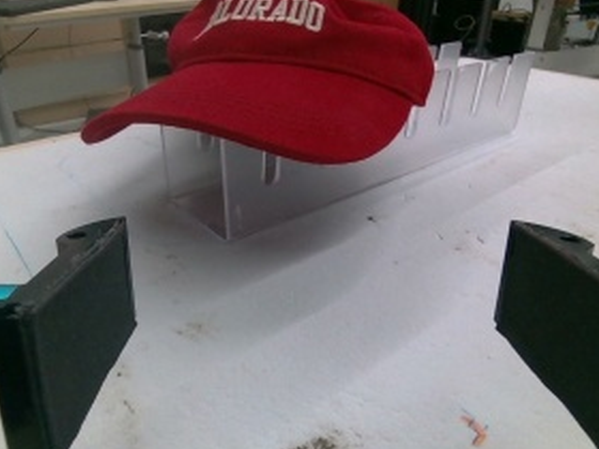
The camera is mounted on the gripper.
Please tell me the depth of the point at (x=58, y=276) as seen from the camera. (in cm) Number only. 7.2
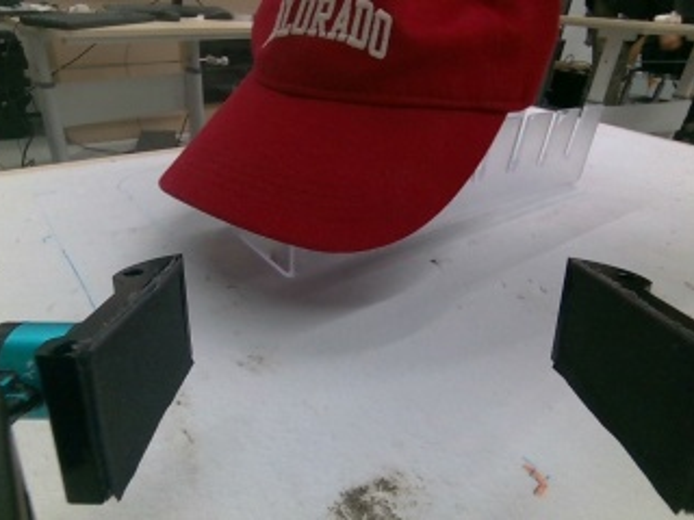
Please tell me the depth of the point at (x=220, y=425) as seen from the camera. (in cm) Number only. 16.1
